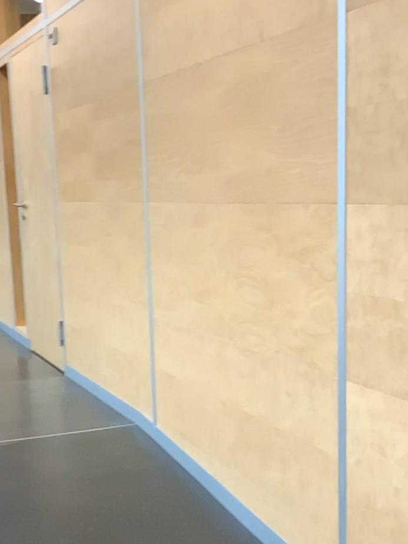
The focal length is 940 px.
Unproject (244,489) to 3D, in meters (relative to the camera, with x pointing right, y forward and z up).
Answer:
(0.14, 3.31, -0.77)

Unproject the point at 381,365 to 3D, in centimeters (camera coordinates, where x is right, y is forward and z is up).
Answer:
(47, 251, -25)

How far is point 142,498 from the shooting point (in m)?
3.60

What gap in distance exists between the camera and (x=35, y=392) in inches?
191

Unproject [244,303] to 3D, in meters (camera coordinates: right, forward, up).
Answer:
(0.14, 3.25, -0.11)

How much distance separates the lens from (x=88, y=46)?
185 inches

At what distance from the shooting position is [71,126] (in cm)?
495

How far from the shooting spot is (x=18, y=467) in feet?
12.9

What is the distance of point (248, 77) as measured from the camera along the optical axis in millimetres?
3108

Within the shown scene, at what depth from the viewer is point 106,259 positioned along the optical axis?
4592 mm

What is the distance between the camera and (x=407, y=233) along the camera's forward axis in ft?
7.79

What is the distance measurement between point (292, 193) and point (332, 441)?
0.76 metres

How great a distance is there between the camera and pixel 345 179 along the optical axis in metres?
2.61

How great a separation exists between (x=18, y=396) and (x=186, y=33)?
219 centimetres
